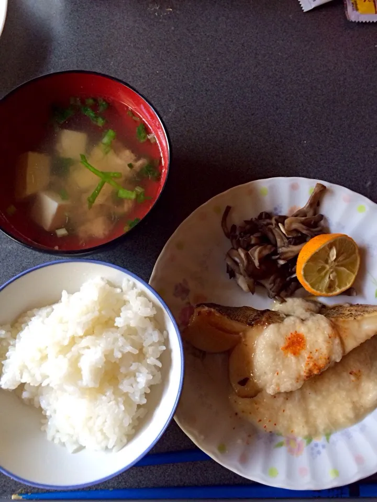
Let's figure out how wide the sauteed maitake mushroom is. [mm] -> 67 mm
The sauteed maitake mushroom — depth? [mm] -> 419 mm
What would a ruler say the chopped green onion at <109, 180> is, lengthwise? [mm] -> 42 mm
